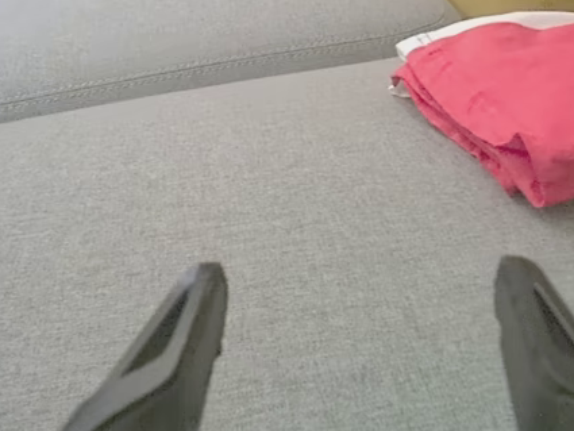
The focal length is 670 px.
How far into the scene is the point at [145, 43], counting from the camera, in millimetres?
Estimated at 625mm.

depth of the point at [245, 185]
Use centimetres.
It's 30.8cm away.

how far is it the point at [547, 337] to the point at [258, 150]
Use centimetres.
Straight line: 26.2cm.

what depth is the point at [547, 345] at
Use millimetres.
84mm.

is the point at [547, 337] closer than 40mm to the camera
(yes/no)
No

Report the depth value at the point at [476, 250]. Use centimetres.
Roughly 24.8cm.

